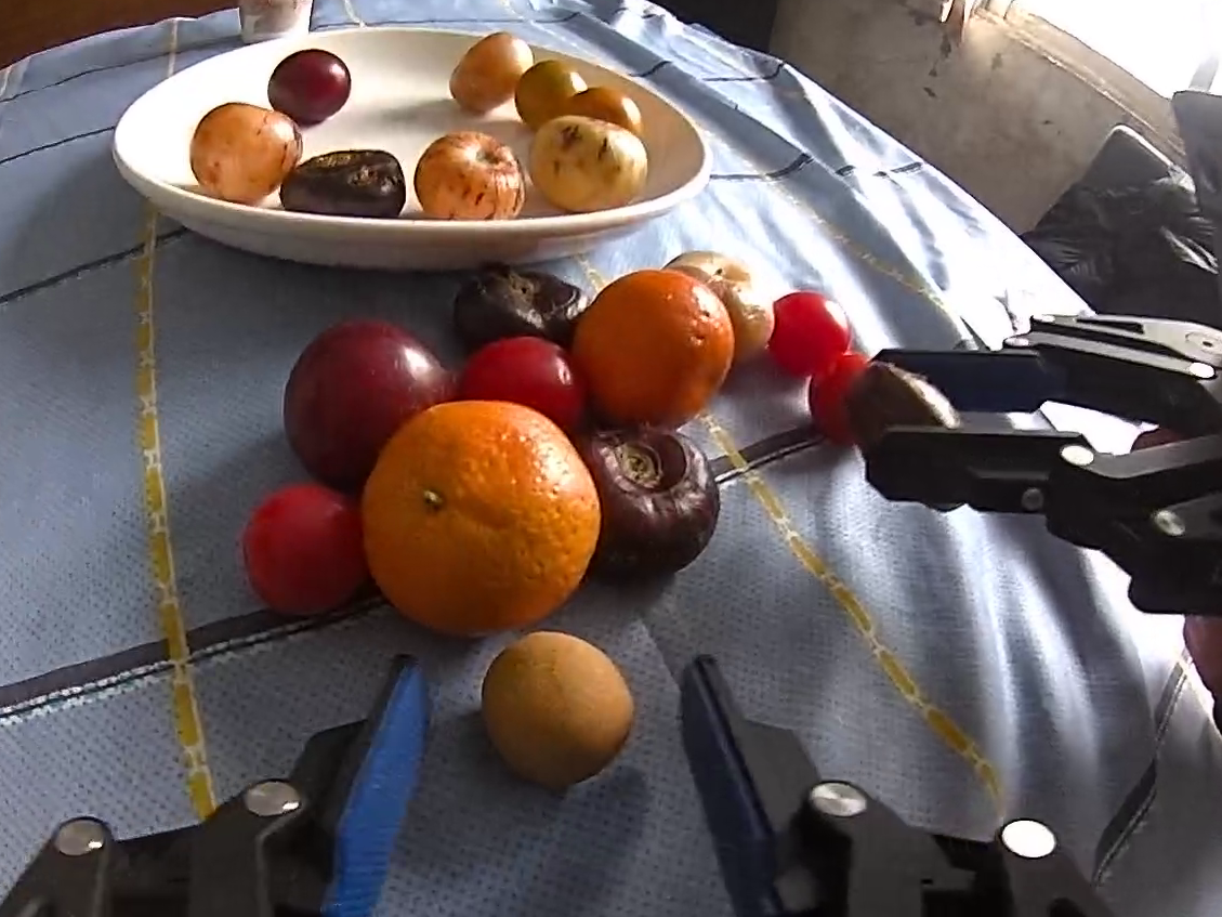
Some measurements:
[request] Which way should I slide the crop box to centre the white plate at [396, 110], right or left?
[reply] left
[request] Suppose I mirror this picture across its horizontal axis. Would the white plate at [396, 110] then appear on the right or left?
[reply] left
